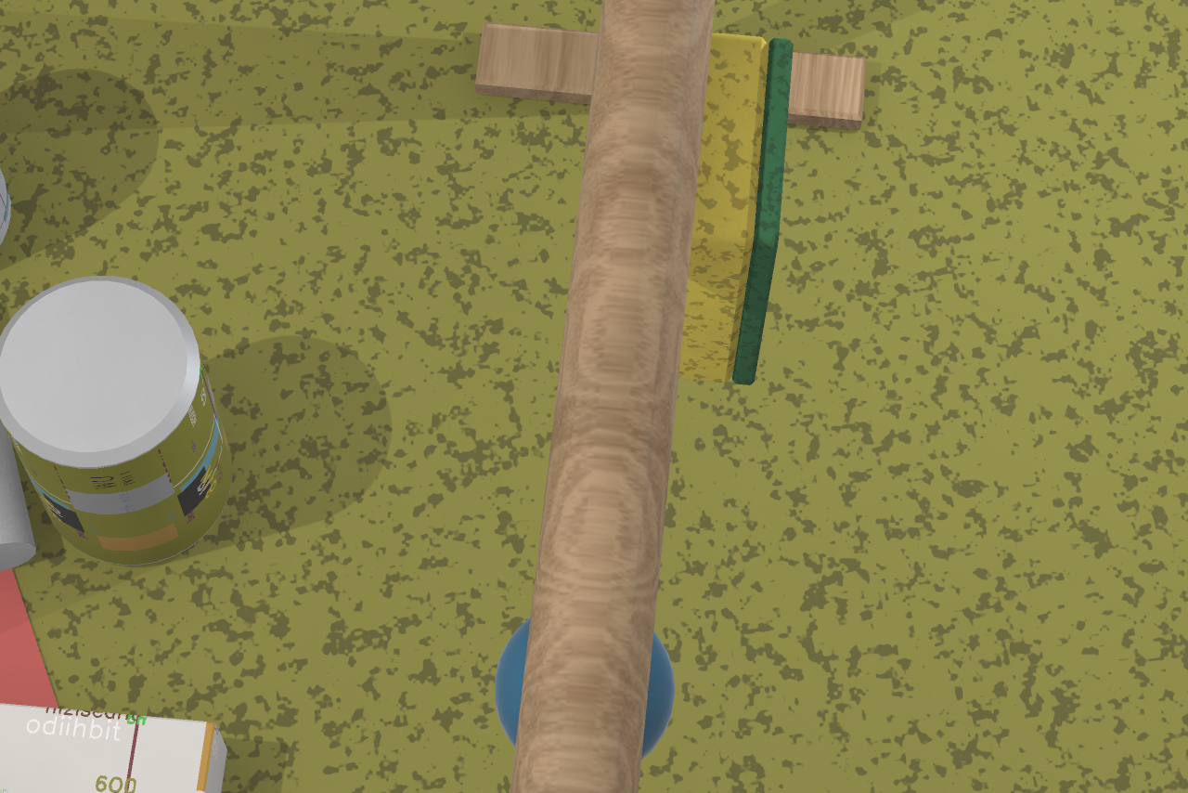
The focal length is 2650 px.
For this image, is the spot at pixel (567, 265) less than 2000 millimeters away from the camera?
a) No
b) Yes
b)
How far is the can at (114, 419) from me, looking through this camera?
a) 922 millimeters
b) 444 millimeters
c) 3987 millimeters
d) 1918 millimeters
a)
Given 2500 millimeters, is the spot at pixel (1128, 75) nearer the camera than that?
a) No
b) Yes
b)
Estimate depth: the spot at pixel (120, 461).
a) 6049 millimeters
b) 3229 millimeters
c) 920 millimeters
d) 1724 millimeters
c)
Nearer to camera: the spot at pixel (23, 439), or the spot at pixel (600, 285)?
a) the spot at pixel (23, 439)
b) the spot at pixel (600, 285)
b)
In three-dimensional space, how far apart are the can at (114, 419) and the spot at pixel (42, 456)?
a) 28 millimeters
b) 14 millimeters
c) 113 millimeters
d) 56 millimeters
a)
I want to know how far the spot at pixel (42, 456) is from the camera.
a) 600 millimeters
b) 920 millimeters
b)
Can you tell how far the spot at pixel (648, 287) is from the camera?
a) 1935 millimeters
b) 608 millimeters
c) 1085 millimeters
b)
